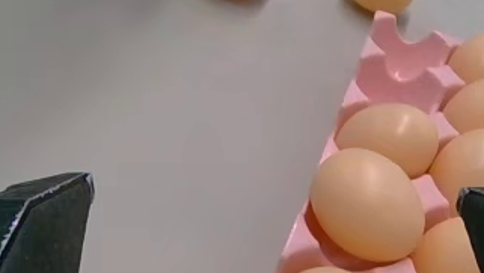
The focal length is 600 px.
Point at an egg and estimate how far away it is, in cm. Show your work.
Position in the image: (365, 204)
Endpoints: (318, 172), (418, 239)
Apparent span = sqrt((418 - 318)^2 + (239 - 172)^2) = 120 px
Actual span ≈ 4.7 cm
Depth = focal length * actual span / apparent span = 600 * 4.7 / 120 = 23.5 cm
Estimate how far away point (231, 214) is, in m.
0.27
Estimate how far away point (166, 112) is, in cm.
29.8
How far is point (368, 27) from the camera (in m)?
0.39
